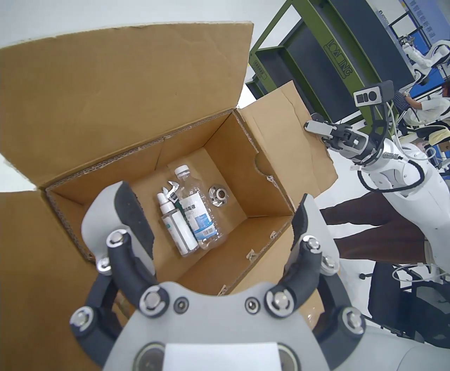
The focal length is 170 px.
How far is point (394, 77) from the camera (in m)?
0.844
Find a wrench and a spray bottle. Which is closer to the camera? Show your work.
Wrench: at (174, 196), depth ≈ 37.0 cm
Spray bottle: at (174, 228), depth ≈ 33.2 cm
Comparison: 33.2 < 37.0
Closer to the camera: spray bottle
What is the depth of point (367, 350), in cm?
33.3
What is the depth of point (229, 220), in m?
0.416
